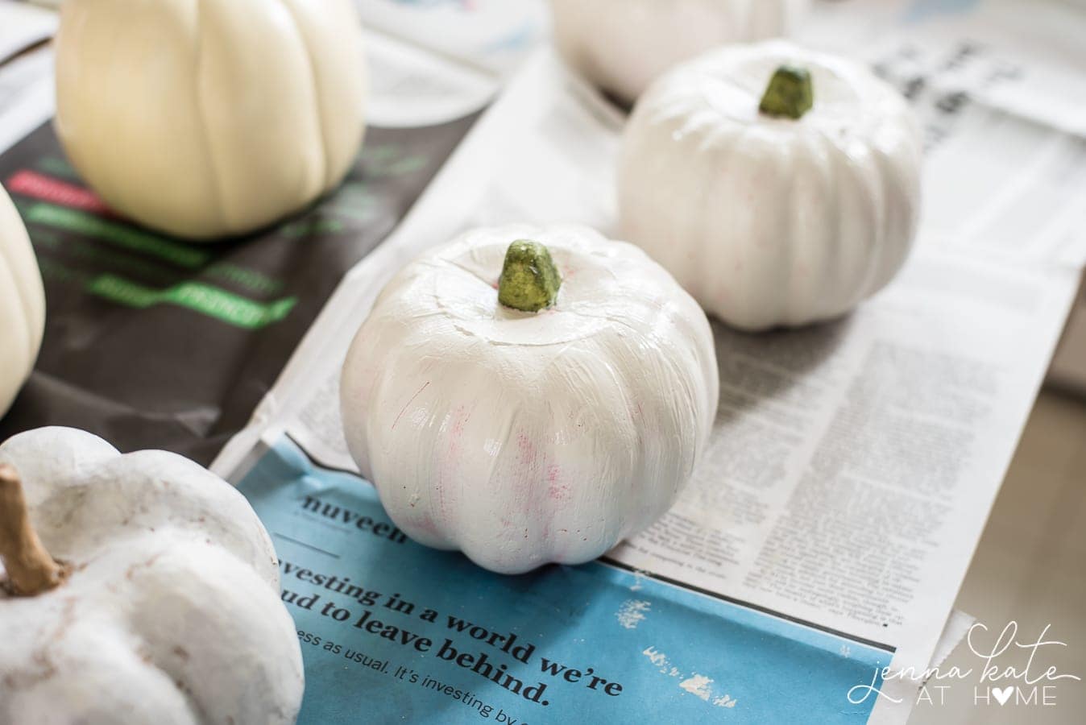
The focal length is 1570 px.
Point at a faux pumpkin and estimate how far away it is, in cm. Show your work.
Position in the image: (529, 394)
Opposite edges: (346, 433), (715, 358)
Size in pixels = √((715 - 346)² + (433 - 358)²) = 377 px
True size ≈ 12.6 cm
Depth = focal length · true size / size in pixels = 1570 · 12.6 / 377 = 52.5 cm
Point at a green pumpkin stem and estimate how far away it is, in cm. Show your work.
Position in the image: (528, 277)
Opposite edges: (528, 240), (529, 312)
Size in pixels = √((529 - 528)² + (312 - 240)²) = 72 px
True size ≈ 2.4 cm
Depth = focal length · true size / size in pixels = 1570 · 2.4 / 72 = 52.3 cm
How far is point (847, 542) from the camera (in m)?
0.578
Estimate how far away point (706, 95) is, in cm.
65.4
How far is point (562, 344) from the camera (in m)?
0.522
